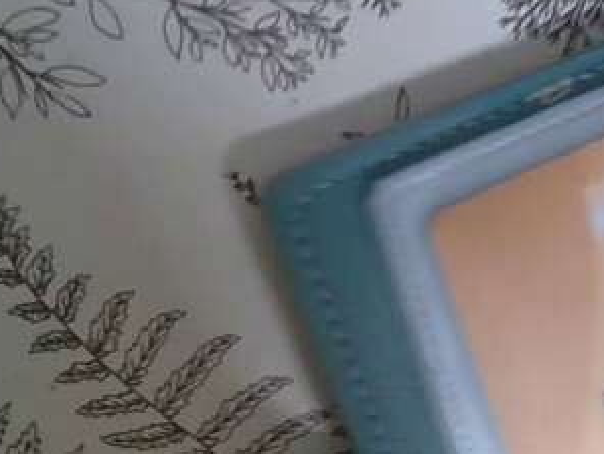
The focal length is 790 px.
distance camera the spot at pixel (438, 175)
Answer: about 4.1 inches
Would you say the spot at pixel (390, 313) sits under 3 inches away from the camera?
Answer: no
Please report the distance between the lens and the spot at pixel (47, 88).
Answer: about 3.8 inches
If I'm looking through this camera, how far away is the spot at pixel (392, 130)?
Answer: about 4.2 inches
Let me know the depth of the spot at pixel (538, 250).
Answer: about 4.2 inches
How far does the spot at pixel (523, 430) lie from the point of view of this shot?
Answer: about 4.3 inches
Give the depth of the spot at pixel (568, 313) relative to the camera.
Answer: about 4.2 inches
